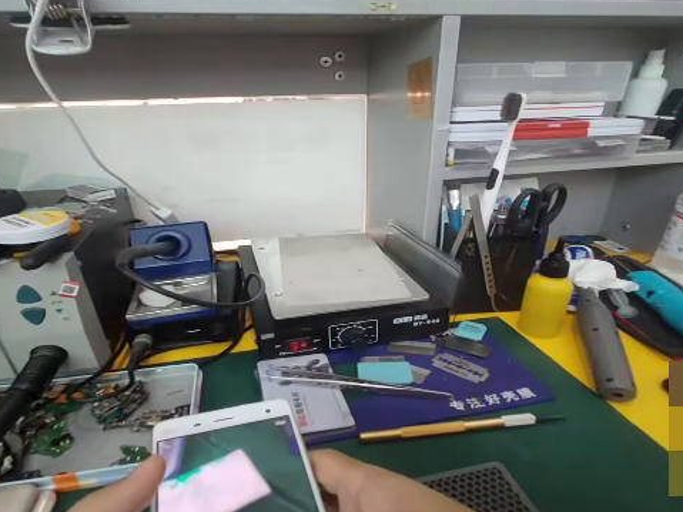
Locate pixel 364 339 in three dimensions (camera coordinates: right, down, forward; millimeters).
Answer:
(18, 86, 367)

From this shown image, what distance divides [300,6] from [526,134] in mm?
234

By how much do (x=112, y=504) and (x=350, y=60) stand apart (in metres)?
0.522

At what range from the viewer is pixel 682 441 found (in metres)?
0.308

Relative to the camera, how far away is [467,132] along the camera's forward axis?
39.1 cm

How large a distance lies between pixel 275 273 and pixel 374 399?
167mm

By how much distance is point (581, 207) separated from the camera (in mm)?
609

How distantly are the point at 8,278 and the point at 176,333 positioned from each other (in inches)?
5.35

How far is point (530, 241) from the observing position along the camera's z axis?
16.35 inches

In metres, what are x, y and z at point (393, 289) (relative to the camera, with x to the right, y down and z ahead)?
(0.043, 0.037, 0.387)

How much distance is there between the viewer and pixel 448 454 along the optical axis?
289 mm

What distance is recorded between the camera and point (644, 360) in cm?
37.0

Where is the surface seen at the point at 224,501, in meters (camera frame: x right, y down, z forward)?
(-0.049, 0.135, 0.201)

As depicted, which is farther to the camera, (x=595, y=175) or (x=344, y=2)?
(x=595, y=175)

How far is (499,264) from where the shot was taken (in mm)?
423

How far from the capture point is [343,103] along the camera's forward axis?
1.722 feet

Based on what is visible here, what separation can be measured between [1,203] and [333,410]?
0.328 meters

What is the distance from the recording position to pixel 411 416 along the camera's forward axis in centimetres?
31.3

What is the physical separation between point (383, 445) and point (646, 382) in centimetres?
20.5
